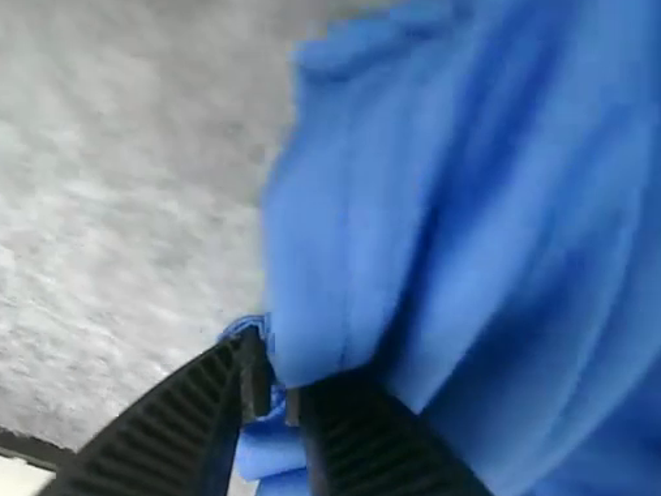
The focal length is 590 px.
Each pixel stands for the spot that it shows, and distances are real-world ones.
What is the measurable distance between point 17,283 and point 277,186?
2.58 inches

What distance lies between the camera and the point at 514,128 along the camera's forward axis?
0.083 metres

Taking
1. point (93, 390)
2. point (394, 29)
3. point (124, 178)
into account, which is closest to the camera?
point (394, 29)

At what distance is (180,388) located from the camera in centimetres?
10.7

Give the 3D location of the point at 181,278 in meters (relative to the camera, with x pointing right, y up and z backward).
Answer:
(-0.029, -0.006, -0.114)

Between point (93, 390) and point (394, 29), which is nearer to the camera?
point (394, 29)

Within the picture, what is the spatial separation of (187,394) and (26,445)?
0.328 ft

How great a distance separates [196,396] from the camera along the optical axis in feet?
0.347

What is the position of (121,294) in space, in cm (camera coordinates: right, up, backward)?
(-4.3, -0.9, -11.9)

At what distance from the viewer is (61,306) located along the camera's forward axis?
0.125 m

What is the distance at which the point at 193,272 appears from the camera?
0.112 m

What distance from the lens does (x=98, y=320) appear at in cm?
12.6

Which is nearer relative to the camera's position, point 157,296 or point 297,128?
point 297,128

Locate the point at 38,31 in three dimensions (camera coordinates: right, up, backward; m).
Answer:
(-0.042, 0.031, -0.084)

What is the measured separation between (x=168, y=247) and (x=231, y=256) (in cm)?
1.2

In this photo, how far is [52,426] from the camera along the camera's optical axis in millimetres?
162

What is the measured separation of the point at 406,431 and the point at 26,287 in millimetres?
83

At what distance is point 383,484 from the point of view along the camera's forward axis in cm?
8.9

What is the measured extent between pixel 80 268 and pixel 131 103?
4.1cm

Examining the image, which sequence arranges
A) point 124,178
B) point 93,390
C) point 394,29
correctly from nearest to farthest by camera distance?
point 394,29 → point 124,178 → point 93,390

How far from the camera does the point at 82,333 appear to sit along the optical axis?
0.130m

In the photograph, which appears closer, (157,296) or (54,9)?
(54,9)
